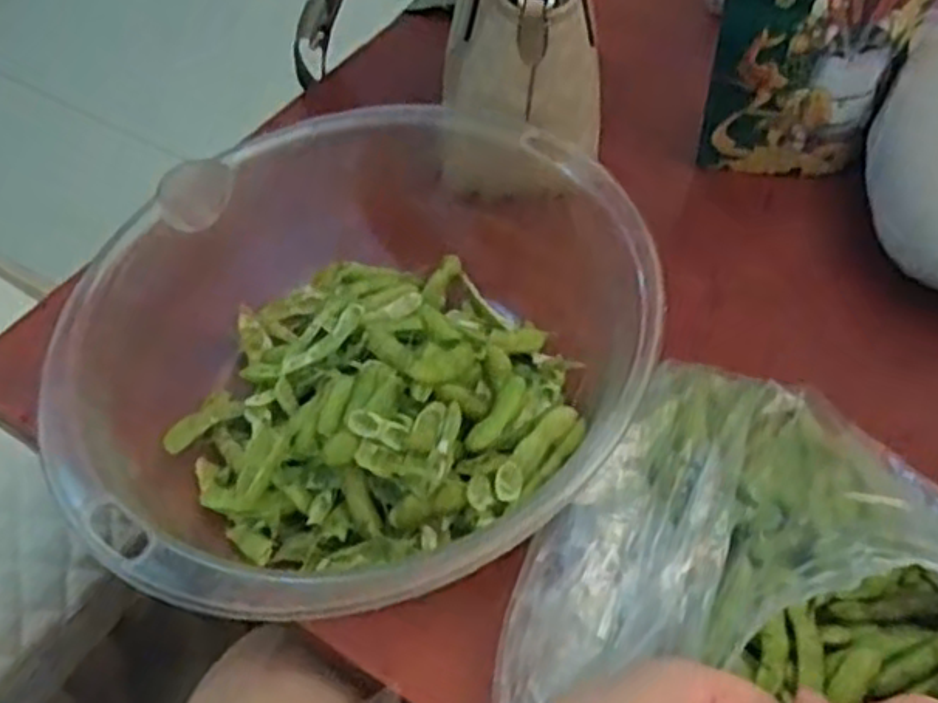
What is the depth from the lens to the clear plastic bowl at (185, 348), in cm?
43.1
